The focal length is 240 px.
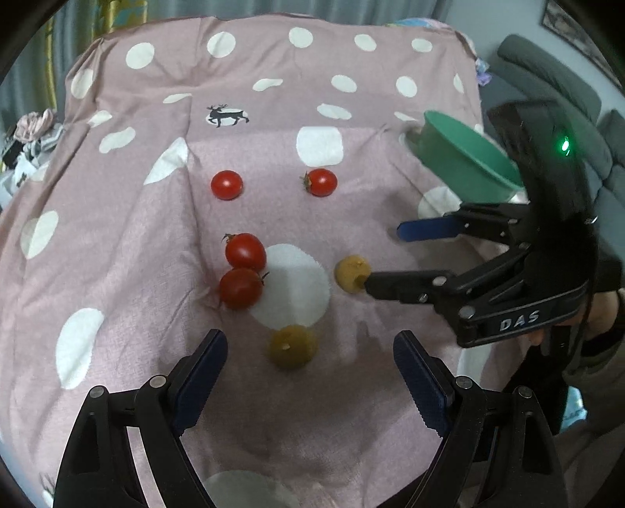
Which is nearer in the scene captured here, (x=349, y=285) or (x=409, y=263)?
(x=349, y=285)

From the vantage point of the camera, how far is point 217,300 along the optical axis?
0.469 ft

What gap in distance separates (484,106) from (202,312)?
3.264ft

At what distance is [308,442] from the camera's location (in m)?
0.114

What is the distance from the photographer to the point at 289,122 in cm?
32.0

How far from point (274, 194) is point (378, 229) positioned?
0.350ft

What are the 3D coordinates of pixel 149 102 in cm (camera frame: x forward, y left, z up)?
(32.2, 33.1, 33.7)

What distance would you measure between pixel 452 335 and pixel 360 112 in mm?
442

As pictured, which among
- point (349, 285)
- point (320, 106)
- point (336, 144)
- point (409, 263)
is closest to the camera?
point (349, 285)

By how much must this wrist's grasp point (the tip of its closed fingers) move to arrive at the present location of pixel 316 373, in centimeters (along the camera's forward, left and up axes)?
(1.2, -0.4, -3.3)

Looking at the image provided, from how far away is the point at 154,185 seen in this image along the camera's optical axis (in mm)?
172

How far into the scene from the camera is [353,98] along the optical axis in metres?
0.446

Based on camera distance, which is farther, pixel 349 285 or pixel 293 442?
pixel 349 285

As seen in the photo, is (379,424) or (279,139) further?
(279,139)

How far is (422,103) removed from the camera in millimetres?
516

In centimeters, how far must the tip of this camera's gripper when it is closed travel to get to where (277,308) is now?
4.1

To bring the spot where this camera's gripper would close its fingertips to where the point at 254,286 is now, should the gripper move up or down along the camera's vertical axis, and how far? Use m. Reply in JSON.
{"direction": "up", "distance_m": 0.022}

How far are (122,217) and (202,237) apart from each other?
3.97 inches

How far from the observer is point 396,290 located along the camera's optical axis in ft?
0.412

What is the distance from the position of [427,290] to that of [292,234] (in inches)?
4.89

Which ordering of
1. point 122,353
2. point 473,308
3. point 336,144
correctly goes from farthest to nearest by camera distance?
1. point 336,144
2. point 122,353
3. point 473,308

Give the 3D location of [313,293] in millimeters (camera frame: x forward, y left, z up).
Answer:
(176, -2, -20)

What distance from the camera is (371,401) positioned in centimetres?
13.2

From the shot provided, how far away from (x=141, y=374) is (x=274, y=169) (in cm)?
22.9

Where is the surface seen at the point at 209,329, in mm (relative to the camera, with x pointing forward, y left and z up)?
(123, 57, -35)

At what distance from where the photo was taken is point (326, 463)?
107 millimetres

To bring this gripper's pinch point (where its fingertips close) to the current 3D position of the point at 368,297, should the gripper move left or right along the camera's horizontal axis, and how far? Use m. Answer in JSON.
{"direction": "right", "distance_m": 0.045}
